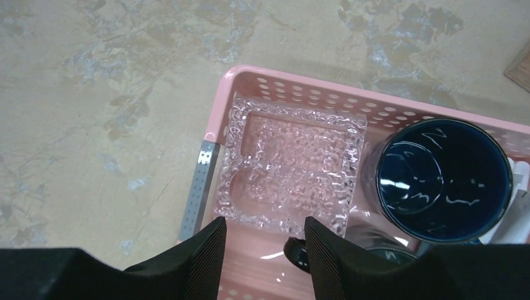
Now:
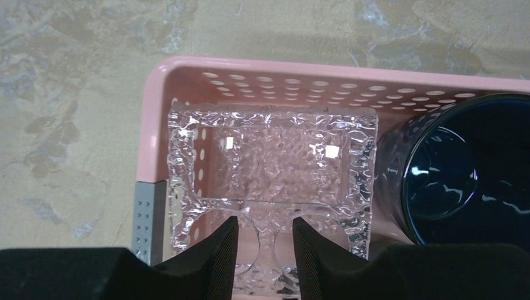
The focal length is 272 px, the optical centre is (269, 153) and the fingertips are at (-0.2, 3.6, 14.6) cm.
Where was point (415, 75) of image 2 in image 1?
[398, 99]
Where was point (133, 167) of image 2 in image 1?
[184, 141]
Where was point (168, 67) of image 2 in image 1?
[237, 71]
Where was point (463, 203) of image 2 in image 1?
[429, 204]
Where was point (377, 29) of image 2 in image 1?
[381, 68]
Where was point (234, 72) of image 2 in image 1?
[279, 80]
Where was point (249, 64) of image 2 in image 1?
[290, 77]
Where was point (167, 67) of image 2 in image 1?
[237, 69]
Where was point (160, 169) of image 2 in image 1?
[219, 135]
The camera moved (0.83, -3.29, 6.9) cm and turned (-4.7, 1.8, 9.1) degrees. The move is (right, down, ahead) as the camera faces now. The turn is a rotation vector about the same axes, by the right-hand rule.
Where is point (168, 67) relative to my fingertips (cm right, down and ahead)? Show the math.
In image 1: (237, 71)
Lens distortion: small
With the camera's turn undone = (237, 71) rotated by (4.7, -1.8, -9.1) degrees = (212, 53)
Disparity in x = 212 - 168 = 44 px
Pixels from centre = 212 - 269 = -57 px
Depth = (focal length · move right - pixels from centre · move ahead) / disparity = (272 · 0.83 - (-57) · 6.9) / 44 = (225.76 - (-393.3)) / 44 = 619.06 / 44 = 14.1 cm
Right of the camera = (x - centre x) · depth / focal length = (168 - 269) · 14.1 / 272 = -5.2 cm
Down from the camera = (y - centre y) · depth / focal length = (67 - 153) · 14.1 / 272 = -4.5 cm
From the fingertips = (right, down, depth) - fingertips = (-5.2, -4.5, 14.1) - (-0.2, 3.6, 14.6) = (-5.0, -8.1, -0.5) cm
Is that point where the fingertips would close? no
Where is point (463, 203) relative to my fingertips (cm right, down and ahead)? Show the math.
In image 1: (429, 204)
Lens distortion: small
With the camera's turn undone = (429, 204) rotated by (4.7, -1.8, -9.1) degrees = (421, 156)
Disparity in y = 156 - 203 = -47 px
Pixels from centre = 156 - 153 = 3 px
Depth = (focal length · move down - pixels from centre · move ahead) / disparity = (272 · (-3.29) - 3 · 6.9) / (-47) = (-894.88 - 20.7) / (-47) = -915.58 / (-47) = 19.5 cm
Right of the camera ≈ 14.1 cm
Down from the camera ≈ 3.6 cm
From the fingertips = (right, down, depth) - fingertips = (14.1, 3.6, 19.5) - (-0.2, 3.6, 14.6) = (14.3, 0.0, 4.9) cm
Is that point where the fingertips would close? no
